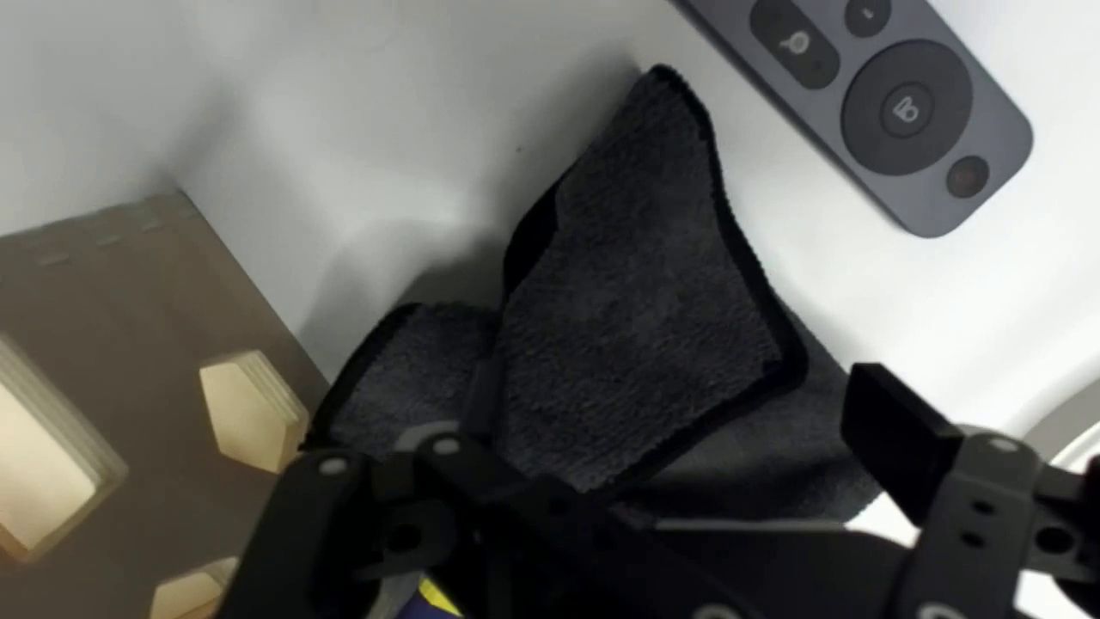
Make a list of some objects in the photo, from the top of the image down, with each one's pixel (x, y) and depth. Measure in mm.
gray remote control: [886, 88]; 193 mm
dark gray cloth: [649, 355]; 183 mm

